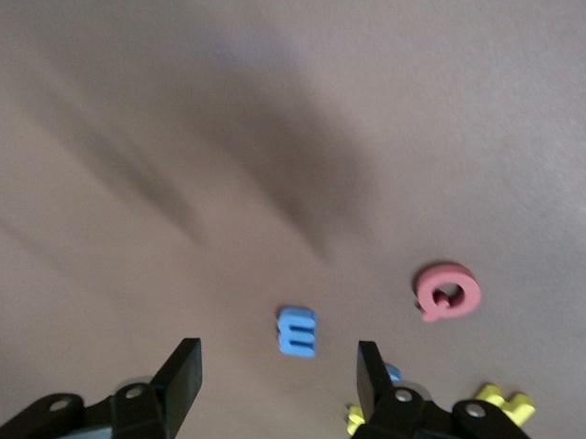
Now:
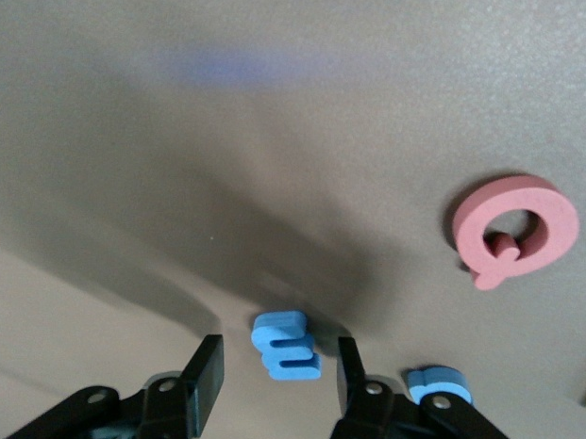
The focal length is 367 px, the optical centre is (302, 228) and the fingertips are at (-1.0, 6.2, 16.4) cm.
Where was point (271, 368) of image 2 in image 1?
[282, 344]
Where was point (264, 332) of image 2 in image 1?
[287, 318]
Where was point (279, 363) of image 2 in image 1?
[289, 342]
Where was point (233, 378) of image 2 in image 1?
[251, 346]
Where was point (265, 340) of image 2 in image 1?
[286, 323]
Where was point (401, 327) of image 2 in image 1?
[373, 334]
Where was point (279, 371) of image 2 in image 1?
[287, 347]
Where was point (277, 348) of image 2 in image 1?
[292, 331]
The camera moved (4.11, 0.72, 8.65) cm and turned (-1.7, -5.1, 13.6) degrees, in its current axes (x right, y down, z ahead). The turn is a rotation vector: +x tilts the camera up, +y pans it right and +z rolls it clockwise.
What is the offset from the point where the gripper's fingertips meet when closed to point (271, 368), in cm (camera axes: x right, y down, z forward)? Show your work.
Match in image 1: (282, 344)
Lens distortion: small
Without the rotation = (282, 344) rotated by (1.7, 5.1, -13.6) degrees = (341, 330)
Disparity in x = 341 − 271 = 70 px
Pixels from centre = 341 − 302 = 39 px
Depth = (focal length × move right − pixels from centre × move ahead) ÷ disparity = (367 × 4.11 − 39 × 8.65) ÷ 70 = (1508.37 − 337.35) ÷ 70 = 1171.02 ÷ 70 = 16.7 cm
Right of the camera = (x − centre x) × depth ÷ focal length = (271 − 302) × 16.7 ÷ 367 = -1.4 cm
Down from the camera = (y − centre y) × depth ÷ focal length = (368 − 228) × 16.7 ÷ 367 = 6.4 cm
Offset = (right, down, depth) − fingertips = (-1.4, 6.4, 16.7) − (-1.0, 6.2, 16.4) = (-0.4, 0.2, 0.3) cm
If I closed now, would that point be between the fingertips? yes
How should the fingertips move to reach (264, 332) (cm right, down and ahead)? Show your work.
Match in image 1: (287, 318)
Lens distortion: small
Without the rotation = (287, 318) rotated by (1.7, 5.1, -13.6) degrees = (340, 304)
Disparity in x = 340 − 264 = 76 px
Pixels from centre = 340 − 302 = 38 px
Depth = (focal length × move right − pixels from centre × move ahead) ÷ disparity = (367 × 4.11 − 38 × 8.65) ÷ 76 = (1508.37 − 328.7) ÷ 76 = 1179.67 ÷ 76 = 15.5 cm
Right of the camera = (x − centre x) × depth ÷ focal length = (264 − 302) × 15.5 ÷ 367 = -1.6 cm
Down from the camera = (y − centre y) × depth ÷ focal length = (332 − 228) × 15.5 ÷ 367 = 4.4 cm
Offset = (right, down, depth) − fingertips = (-1.6, 4.4, 15.5) − (-1.0, 6.2, 16.4) = (-0.6, -1.8, -0.9) cm
If I closed now, would that point be between the fingertips? no
